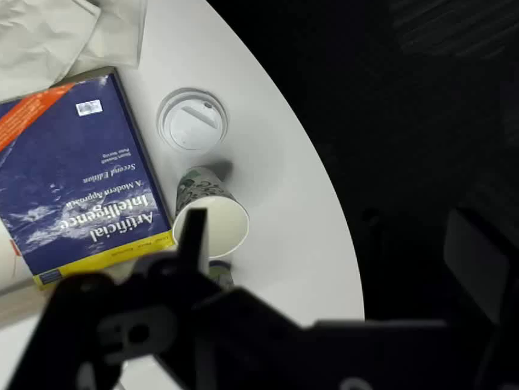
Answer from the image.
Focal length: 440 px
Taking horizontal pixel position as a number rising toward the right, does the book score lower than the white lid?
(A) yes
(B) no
A
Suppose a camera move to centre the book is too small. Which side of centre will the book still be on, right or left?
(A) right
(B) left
B
